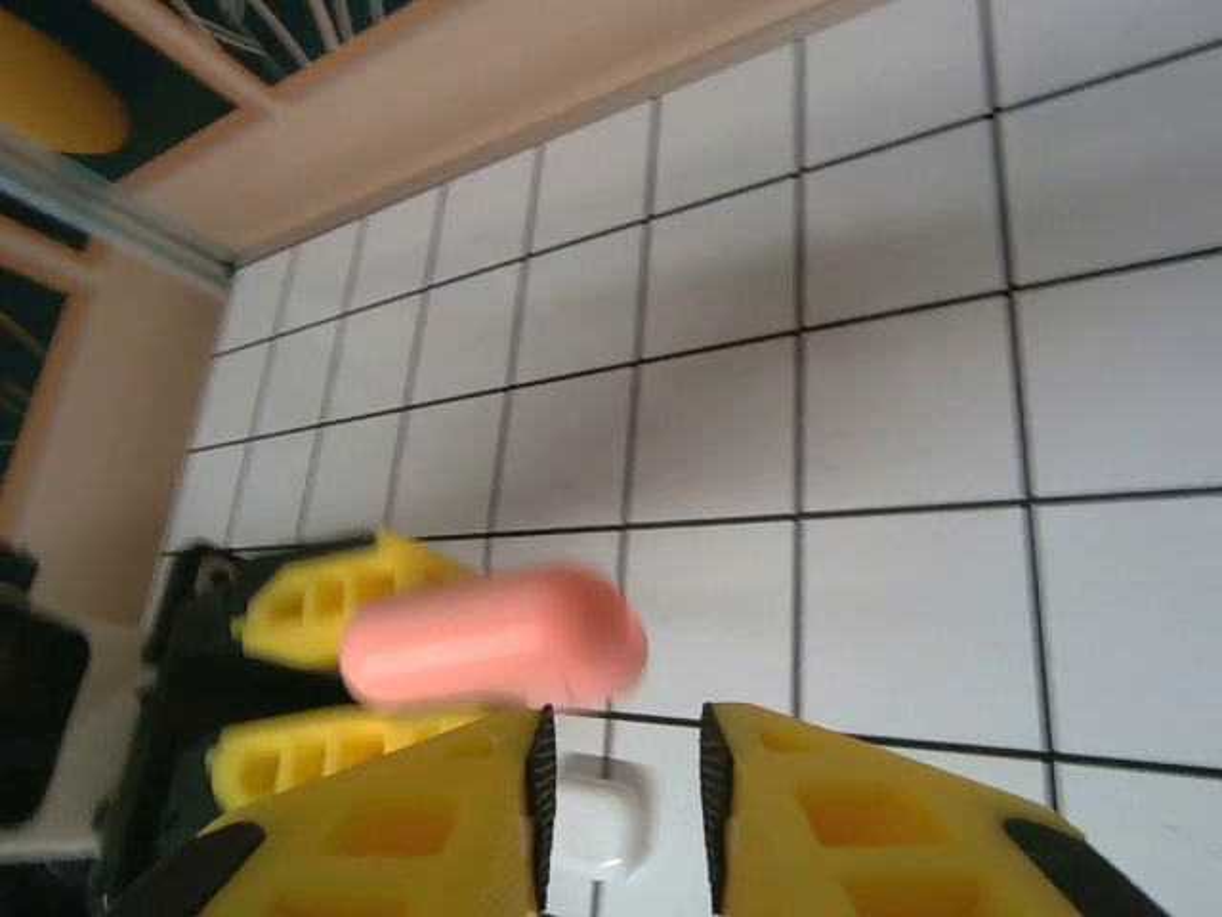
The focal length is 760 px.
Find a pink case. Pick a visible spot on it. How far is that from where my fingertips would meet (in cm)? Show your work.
Where the fingertips would meet: at (627, 744), depth ≈ 9.3 cm
Pink case: at (545, 635), depth ≈ 13.5 cm
Forward = object depth - fingertip depth = 13.5 - 9.3 = 4.2 cm
Right of the fingertips ≈ -1.4 cm
Down from the fingertips ≈ -0.4 cm
Total distance = √(forward² + right² + down²) = √(4.2² + (-1.4)² + (-0.4)²) = 4.4 cm
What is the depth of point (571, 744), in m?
0.398
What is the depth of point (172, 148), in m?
0.670
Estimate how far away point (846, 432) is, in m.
0.366
